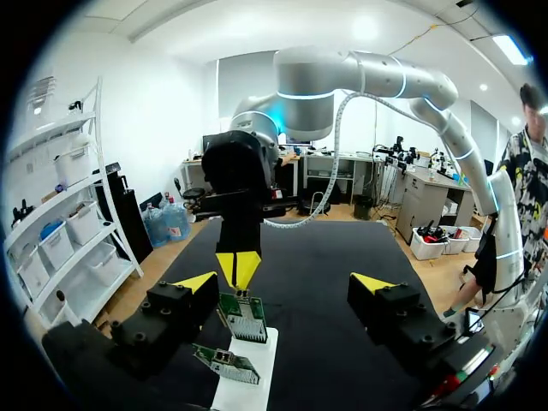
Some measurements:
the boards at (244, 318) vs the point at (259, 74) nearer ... The boards at (244, 318)
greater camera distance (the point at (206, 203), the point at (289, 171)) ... The point at (289, 171)
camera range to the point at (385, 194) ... 2.49 metres
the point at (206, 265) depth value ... 0.44 metres
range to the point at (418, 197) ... 1.46 metres
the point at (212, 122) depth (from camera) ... 2.86 metres
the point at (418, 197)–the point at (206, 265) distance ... 1.91 metres
